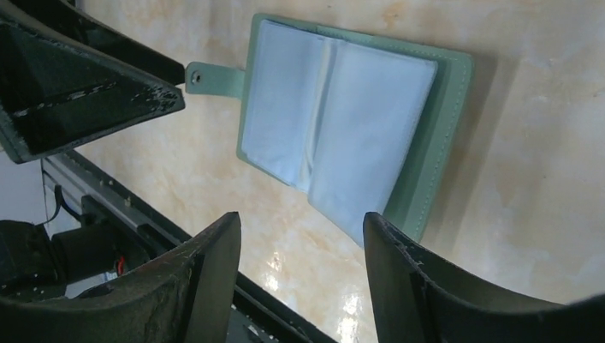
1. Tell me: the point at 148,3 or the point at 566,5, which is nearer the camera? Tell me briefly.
Should be the point at 566,5.
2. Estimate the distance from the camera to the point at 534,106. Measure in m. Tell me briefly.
About 0.15 m from the camera.
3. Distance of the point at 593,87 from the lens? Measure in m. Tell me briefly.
Maybe 0.14 m.
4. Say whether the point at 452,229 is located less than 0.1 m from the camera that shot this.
No.
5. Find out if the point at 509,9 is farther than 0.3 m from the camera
No.
